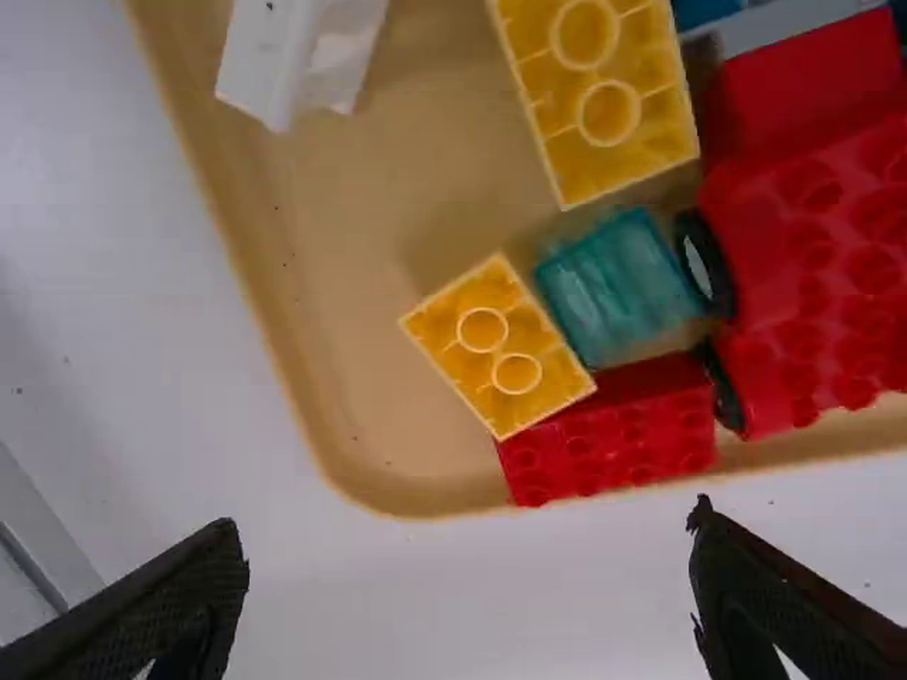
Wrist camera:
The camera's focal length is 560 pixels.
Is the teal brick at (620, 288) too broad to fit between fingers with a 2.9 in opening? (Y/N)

N

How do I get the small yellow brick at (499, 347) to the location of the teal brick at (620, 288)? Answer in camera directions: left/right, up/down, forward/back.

1.2 in right; 0.6 in up; 0.0 in back

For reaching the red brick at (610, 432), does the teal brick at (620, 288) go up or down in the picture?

Down

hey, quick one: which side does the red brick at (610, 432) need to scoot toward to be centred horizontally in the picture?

Left

